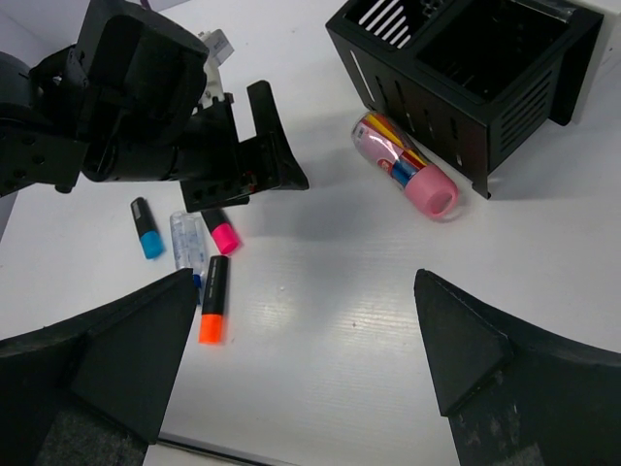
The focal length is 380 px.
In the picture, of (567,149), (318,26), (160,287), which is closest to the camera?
(160,287)

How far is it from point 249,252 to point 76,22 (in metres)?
0.70

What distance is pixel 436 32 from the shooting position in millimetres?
295

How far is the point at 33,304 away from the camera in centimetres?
59.6

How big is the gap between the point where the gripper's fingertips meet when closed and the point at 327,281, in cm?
26.3

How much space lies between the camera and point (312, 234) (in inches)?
17.09

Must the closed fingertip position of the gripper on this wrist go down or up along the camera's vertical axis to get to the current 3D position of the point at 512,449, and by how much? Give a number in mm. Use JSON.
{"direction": "down", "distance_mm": 25}

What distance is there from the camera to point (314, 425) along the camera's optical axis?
36.8 cm

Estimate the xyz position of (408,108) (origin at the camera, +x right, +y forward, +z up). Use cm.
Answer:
(8.0, 34.3, 11.0)

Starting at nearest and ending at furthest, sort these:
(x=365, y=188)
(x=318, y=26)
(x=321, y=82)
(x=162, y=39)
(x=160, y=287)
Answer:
(x=160, y=287)
(x=162, y=39)
(x=365, y=188)
(x=321, y=82)
(x=318, y=26)

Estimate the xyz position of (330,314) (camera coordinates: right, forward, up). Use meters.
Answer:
(0.012, 0.397, -0.087)

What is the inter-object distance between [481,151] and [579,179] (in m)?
0.12

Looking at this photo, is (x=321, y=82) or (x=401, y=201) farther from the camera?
(x=321, y=82)

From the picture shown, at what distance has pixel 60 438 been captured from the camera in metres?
0.07

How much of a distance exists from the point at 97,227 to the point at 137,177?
14.84 inches

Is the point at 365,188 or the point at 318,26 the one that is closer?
the point at 365,188

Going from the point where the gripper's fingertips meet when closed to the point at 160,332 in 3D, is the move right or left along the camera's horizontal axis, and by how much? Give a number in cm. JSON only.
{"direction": "left", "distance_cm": 4.3}

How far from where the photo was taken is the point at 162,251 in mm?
520

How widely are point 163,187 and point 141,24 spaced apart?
14.33 inches

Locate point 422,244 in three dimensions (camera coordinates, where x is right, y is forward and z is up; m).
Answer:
(0.103, 0.381, -0.014)

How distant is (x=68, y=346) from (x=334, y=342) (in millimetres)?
329

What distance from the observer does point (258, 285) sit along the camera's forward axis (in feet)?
1.45

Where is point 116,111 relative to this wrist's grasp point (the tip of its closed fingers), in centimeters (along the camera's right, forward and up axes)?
(-12.5, 9.6, 9.6)

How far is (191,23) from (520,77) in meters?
0.60

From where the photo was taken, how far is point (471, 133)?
0.28 meters

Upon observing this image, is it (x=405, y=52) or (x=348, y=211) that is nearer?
(x=405, y=52)

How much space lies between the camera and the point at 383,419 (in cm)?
34.5
